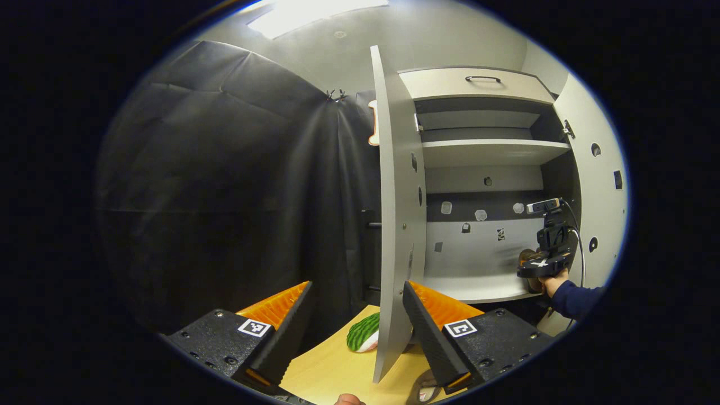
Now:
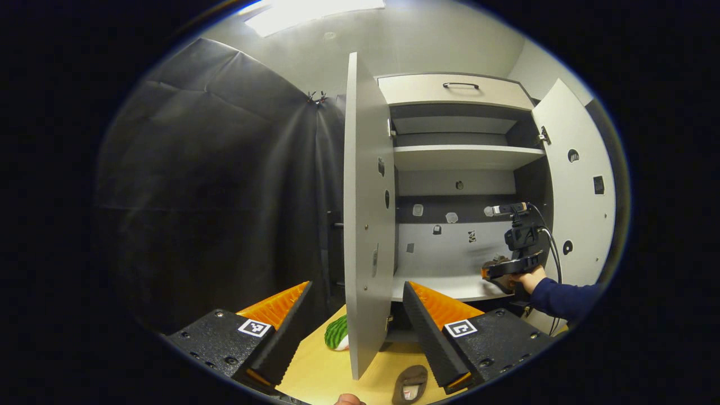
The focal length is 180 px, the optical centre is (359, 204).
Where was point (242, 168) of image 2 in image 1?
[264, 168]
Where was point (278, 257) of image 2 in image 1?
[303, 258]
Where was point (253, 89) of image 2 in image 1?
[270, 89]
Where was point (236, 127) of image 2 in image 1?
[256, 127]
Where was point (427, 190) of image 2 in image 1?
[455, 187]
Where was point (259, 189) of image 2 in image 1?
[283, 189]
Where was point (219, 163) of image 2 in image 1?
[240, 163]
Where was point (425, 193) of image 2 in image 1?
[454, 190]
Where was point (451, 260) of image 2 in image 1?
[480, 259]
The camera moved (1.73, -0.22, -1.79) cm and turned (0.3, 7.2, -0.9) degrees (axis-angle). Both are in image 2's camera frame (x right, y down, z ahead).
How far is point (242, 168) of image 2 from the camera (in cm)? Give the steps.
Same point in image 1: (264, 168)
Lens distortion: too large to triangulate
Depth by eye ~ 59.7 cm
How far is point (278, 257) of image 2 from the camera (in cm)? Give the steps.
Same point in image 1: (303, 258)
Lens distortion: too large to triangulate
Depth by eye ~ 70.5 cm
